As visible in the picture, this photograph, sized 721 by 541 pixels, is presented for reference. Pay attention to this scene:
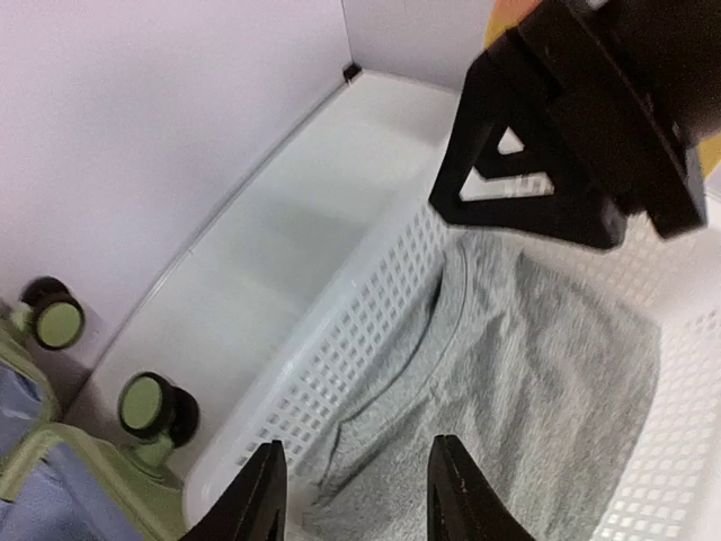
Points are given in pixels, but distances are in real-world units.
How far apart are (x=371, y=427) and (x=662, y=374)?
255mm

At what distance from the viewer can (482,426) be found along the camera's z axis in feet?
0.77

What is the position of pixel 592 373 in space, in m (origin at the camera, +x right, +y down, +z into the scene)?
(0.175, 0.079, 0.231)

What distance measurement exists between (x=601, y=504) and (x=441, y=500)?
0.22 m

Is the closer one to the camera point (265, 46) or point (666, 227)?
point (666, 227)

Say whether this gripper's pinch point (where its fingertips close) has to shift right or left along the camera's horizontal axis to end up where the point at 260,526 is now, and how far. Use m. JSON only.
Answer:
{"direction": "left", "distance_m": 0.020}

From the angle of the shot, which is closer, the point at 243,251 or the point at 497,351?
the point at 497,351

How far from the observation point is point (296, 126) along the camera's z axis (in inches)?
19.31

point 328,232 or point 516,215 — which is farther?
point 328,232

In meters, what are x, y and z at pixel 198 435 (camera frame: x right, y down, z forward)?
(-0.130, 0.148, 0.291)

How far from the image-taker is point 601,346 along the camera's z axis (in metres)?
0.24

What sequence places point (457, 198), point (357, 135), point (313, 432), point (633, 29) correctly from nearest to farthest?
point (633, 29) → point (457, 198) → point (313, 432) → point (357, 135)

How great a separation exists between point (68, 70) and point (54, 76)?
0.01 meters

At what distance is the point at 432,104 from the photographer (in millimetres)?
462

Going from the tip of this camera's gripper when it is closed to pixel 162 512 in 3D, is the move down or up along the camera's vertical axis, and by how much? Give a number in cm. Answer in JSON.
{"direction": "down", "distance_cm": 9.2}

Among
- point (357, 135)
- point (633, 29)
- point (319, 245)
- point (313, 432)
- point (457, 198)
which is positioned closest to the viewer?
point (633, 29)

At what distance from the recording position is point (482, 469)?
216 mm

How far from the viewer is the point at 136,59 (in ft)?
0.94

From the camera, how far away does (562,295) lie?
0.26 metres

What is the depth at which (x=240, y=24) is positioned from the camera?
0.37 metres

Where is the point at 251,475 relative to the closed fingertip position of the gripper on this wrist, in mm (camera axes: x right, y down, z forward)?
(-22, -5, -18)

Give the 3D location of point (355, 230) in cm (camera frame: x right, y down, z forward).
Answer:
(0.6, -3.3, 37.5)

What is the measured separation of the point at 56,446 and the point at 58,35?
315 millimetres

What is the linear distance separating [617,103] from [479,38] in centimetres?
43.1

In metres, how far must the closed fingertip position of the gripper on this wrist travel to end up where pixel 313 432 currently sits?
0.15

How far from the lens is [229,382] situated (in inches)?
12.35

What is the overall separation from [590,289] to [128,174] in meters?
0.44
